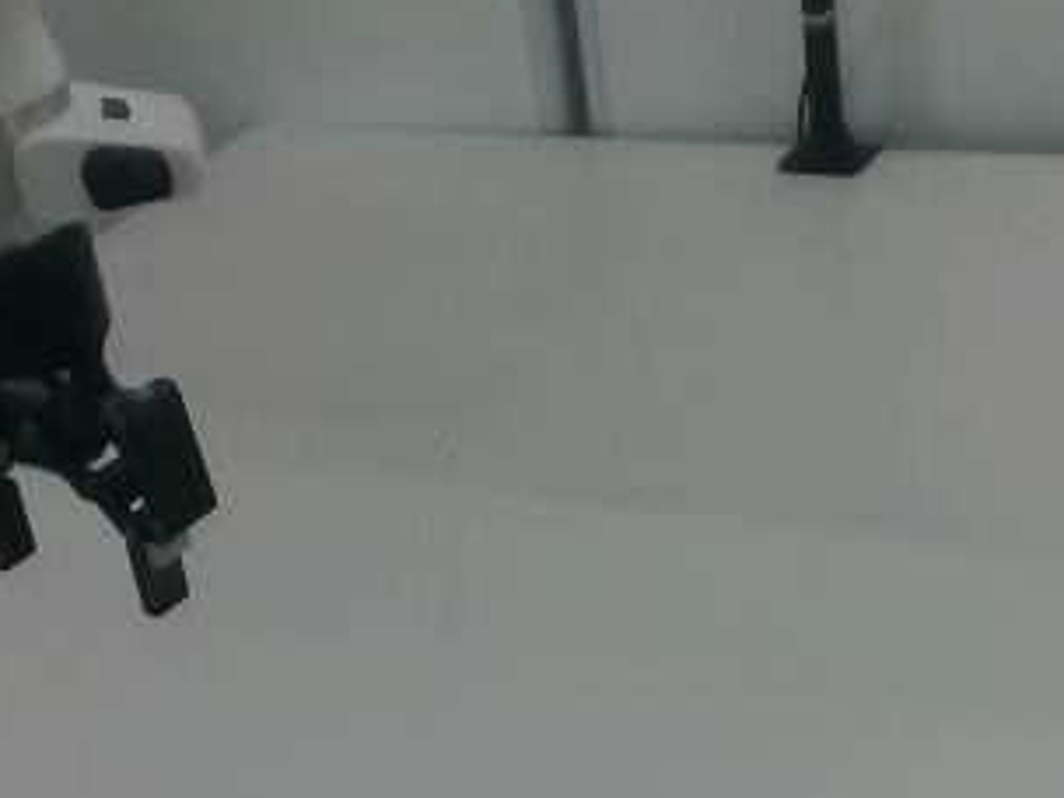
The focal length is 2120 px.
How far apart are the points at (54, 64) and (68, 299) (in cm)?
8.7
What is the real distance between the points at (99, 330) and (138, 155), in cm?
7.9
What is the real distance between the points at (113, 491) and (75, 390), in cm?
4.4
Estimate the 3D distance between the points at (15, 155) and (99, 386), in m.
0.10
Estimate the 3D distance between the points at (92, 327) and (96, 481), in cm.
6.1
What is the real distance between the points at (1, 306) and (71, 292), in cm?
2.8
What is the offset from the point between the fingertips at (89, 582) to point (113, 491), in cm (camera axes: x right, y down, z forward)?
2.3, -3.6, -6.2
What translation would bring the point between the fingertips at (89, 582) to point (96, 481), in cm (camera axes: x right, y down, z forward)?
1.7, -4.0, -6.5
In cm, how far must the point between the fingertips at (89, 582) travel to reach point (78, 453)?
8.0
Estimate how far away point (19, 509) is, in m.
0.93
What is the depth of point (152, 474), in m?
0.82
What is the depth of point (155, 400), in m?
0.82
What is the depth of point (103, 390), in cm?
83.6
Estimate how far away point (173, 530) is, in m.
0.83
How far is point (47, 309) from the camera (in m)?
0.81
